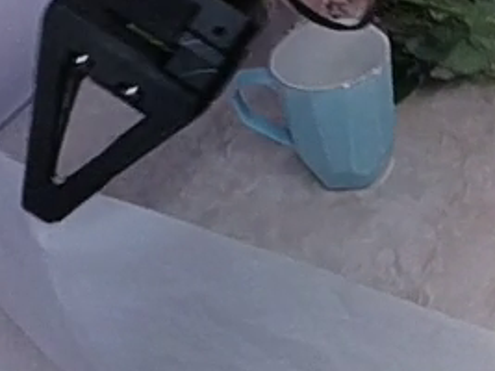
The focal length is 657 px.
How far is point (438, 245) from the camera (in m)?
0.459
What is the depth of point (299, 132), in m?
0.453
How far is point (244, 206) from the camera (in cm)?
51.4
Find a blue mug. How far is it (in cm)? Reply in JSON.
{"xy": [332, 106], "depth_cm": 42.3}
